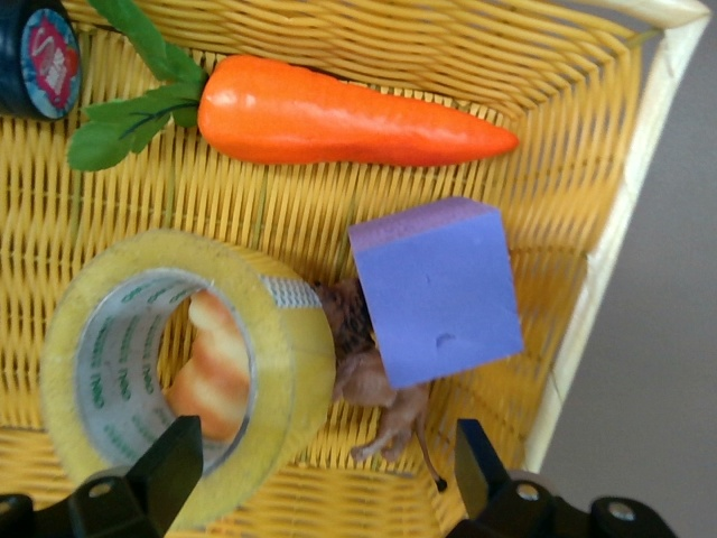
How far in the gripper's pointing direction does the striped croissant lie beyond the fingertips?
44 mm.
How big is the sideways gap from the hand to the purple cube, and which way?
Right 41 mm.
How far are the pincers' tips from the tape?
91 mm.
Relative to where the hand is now, is the striped croissant left or right?
Left.
how far in front of the tool tip is the purple cube, along the approach
14 mm.
